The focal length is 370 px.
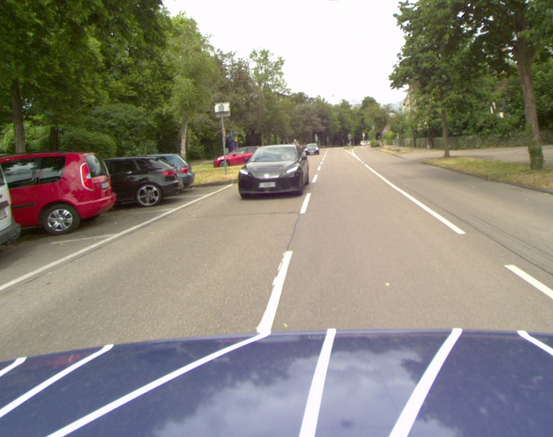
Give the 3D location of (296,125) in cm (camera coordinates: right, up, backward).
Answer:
(357, 1806, -7105)

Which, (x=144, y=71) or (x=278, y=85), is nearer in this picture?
(x=144, y=71)

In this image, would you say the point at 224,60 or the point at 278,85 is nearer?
the point at 224,60

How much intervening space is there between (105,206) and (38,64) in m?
6.74

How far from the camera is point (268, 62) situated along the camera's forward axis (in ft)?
166

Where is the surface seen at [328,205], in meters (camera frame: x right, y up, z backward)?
(1.33, 0.34, -9.73)

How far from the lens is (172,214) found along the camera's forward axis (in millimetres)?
9974

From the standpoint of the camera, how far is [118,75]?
32142 mm

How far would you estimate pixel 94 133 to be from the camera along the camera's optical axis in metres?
26.3

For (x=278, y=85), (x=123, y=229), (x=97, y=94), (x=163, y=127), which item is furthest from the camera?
(x=278, y=85)

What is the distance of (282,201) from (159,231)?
370 centimetres

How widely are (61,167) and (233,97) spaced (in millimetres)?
25409

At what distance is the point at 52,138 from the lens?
96.1 ft

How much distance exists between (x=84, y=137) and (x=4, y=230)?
20.9 meters

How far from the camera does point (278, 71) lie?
52667 mm

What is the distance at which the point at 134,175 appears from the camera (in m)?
10.6

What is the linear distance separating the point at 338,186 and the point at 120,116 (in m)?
21.4

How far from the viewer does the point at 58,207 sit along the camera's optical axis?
7.81 m

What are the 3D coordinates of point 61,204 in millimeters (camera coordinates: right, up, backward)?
(-4047, 350, -7825)

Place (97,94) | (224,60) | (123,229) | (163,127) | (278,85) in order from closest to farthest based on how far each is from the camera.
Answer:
(123,229)
(97,94)
(224,60)
(163,127)
(278,85)

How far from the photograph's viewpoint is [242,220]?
855cm

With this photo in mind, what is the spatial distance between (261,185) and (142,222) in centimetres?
295

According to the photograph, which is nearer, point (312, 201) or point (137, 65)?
point (312, 201)
